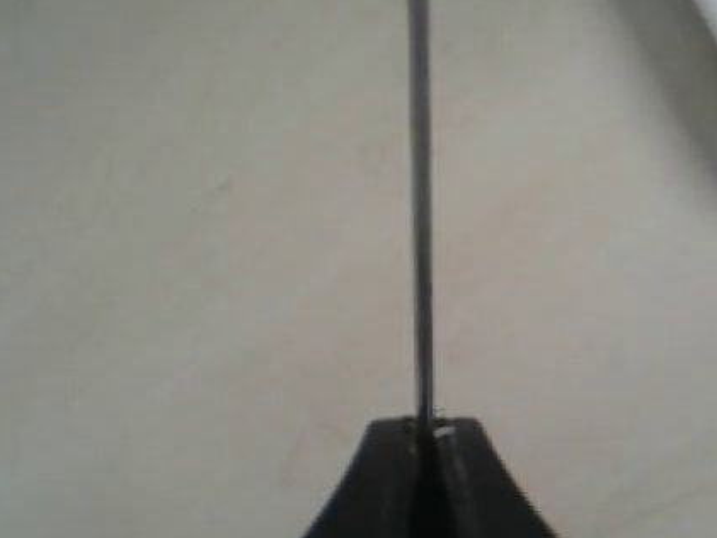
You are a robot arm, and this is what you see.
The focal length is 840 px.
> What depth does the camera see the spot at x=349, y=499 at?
0.093 m
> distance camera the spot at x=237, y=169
0.228 m
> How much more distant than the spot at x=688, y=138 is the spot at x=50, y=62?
0.035 m
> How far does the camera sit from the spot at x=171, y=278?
0.240 m
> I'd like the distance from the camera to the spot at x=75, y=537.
0.265 m
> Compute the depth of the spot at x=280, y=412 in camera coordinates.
0.241 m
